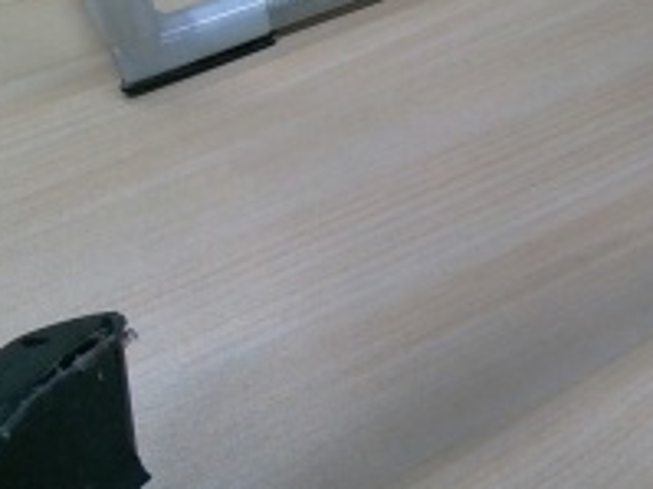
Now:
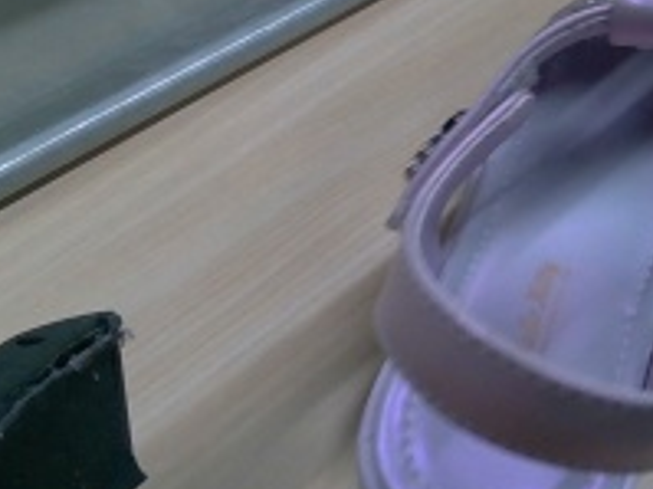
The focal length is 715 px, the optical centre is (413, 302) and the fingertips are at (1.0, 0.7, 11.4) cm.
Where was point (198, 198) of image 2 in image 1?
[620, 8]
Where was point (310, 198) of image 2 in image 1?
out of view
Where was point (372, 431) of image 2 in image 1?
out of view
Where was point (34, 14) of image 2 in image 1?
out of view
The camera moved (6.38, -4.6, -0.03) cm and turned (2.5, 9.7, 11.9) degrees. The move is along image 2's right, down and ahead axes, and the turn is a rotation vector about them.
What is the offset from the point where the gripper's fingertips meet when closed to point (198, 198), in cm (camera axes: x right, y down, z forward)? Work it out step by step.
Same point in image 1: (620, 8)
Lens distortion: small
Without the rotation = (620, 8) rotated by (-2.5, -9.7, -11.9) degrees = (434, 29)
Parallax in x = 434 - 198 = 236 px
Pixels from centre = 434 - 413 = 21 px
Depth = (focal length * move right - pixels from centre * move ahead) / parallax = (715 * 6.38 - 21 * (-0.03)) / 236 = (4561.7 - (-0.63)) / 236 = 4562.33 / 236 = 19.3 cm
Right of the camera = (x - centre x) * depth / focal length = (198 - 413) * 19.3 / 715 = -5.8 cm
Down from the camera = (y - centre y) * depth / focal length = (198 - 302) * 19.3 / 715 = -2.8 cm
From the fingertips = (right, down, depth) - fingertips = (-5.8, -2.8, 19.3) - (1.0, 0.7, 11.4) = (-6.8, -3.5, 7.9) cm
Would the fingertips close on that exact spot? no
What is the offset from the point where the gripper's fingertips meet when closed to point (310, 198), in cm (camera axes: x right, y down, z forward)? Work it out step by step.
Same point in image 1: out of view, so can't triangulate
Depth ≈ 19.2 cm
Right of the camera = (x - centre x) * depth / focal length = (310 - 413) * 19.2 / 715 = -2.8 cm
Down from the camera = (y - centre y) * depth / focal length = (198 - 302) * 19.2 / 715 = -2.8 cm
From the fingertips = (right, down, depth) - fingertips = (-2.8, -2.8, 19.2) - (1.0, 0.7, 11.4) = (-3.8, -3.5, 7.8) cm
Would the fingertips close on that exact spot? no
